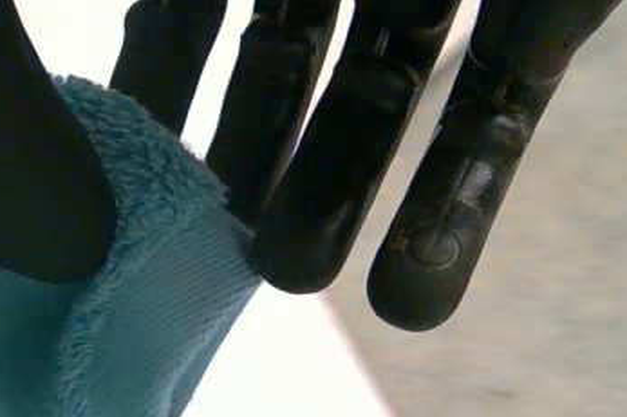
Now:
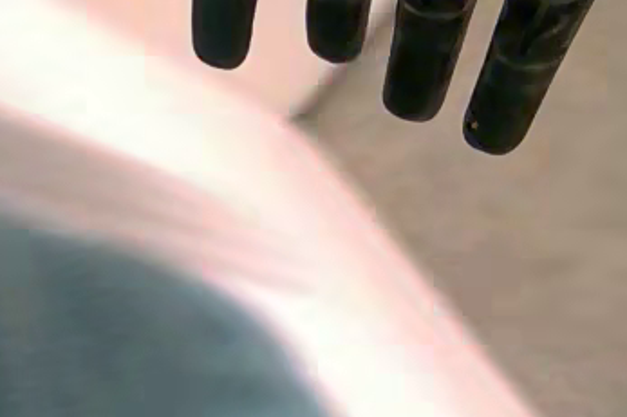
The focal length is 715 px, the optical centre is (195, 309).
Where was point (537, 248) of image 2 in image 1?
[399, 365]
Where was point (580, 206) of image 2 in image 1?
[440, 330]
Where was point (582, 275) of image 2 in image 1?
[436, 396]
